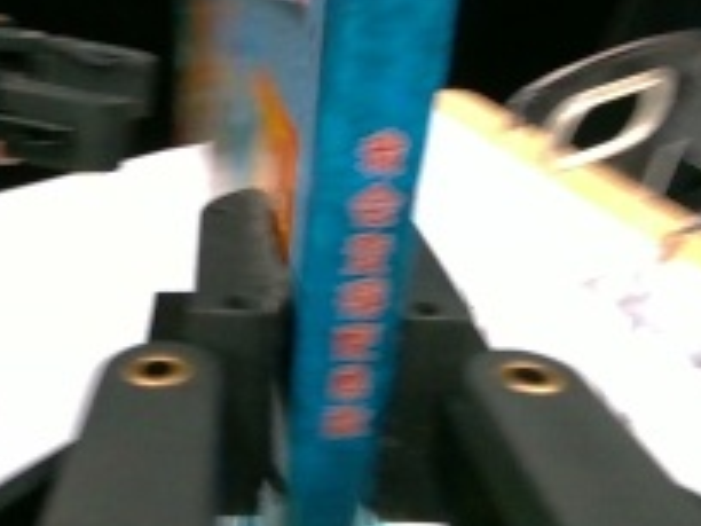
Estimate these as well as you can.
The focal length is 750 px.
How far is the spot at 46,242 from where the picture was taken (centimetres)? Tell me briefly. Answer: The z-distance from the camera to the spot at 46,242 is 42.3 centimetres.
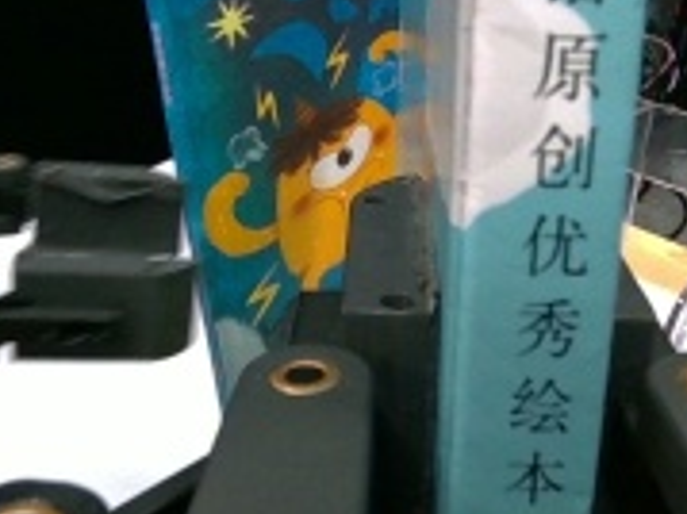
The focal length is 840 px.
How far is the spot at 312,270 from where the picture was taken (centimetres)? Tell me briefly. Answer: The z-distance from the camera to the spot at 312,270 is 36.0 centimetres.
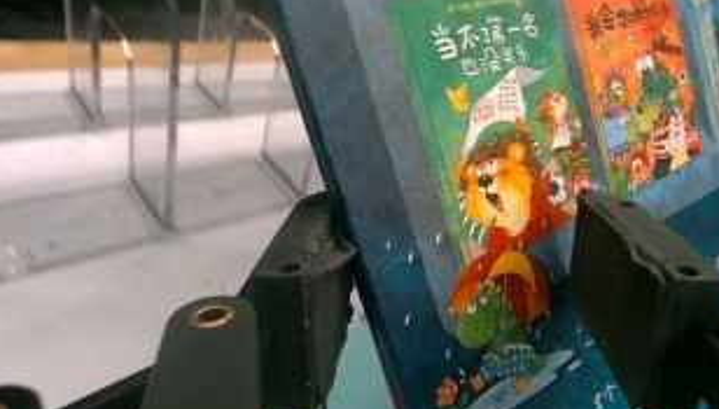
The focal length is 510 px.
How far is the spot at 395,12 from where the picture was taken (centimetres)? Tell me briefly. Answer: The z-distance from the camera to the spot at 395,12 is 8.8 centimetres.
